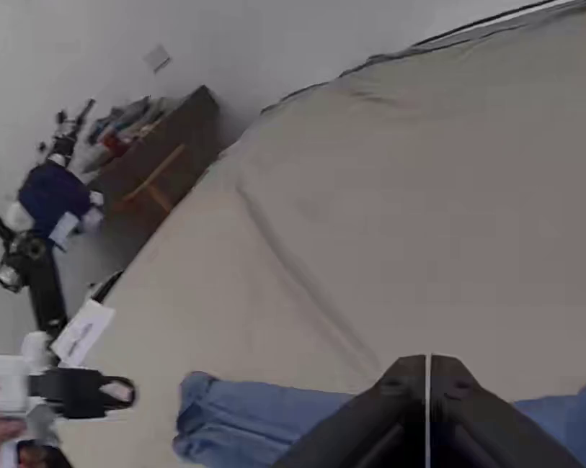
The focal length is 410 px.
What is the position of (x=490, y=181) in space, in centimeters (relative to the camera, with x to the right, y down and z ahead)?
(27.5, -7.3, 52.4)

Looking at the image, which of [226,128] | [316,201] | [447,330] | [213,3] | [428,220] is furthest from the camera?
[226,128]

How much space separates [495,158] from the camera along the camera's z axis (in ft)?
1.818

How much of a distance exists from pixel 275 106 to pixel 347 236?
1.248 metres

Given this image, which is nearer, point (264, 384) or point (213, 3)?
point (264, 384)

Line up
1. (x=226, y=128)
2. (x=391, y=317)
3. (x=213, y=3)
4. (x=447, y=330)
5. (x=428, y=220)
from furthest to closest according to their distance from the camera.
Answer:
(x=226, y=128), (x=213, y=3), (x=428, y=220), (x=391, y=317), (x=447, y=330)

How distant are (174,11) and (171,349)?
61.55 inches

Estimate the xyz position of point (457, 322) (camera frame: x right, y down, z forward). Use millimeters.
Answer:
(167, 96, 400)

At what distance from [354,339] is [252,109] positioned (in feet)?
5.265

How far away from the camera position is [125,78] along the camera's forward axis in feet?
7.169

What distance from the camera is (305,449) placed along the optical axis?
0.074 meters

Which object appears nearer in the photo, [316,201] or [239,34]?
[316,201]

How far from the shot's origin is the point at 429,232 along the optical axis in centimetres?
53.0

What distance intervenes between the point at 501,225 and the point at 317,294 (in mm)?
273

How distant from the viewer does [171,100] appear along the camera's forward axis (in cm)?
210.1

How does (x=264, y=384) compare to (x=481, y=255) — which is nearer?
(x=481, y=255)

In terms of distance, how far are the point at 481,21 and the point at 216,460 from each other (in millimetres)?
1348

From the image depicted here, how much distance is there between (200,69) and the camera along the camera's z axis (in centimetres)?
187.2

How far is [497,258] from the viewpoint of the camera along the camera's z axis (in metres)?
0.421

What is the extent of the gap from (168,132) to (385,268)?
150.1 cm

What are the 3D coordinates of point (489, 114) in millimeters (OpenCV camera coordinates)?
(346, -218, 655)

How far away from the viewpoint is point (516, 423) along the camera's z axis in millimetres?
69

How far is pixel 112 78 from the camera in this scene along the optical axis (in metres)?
2.232
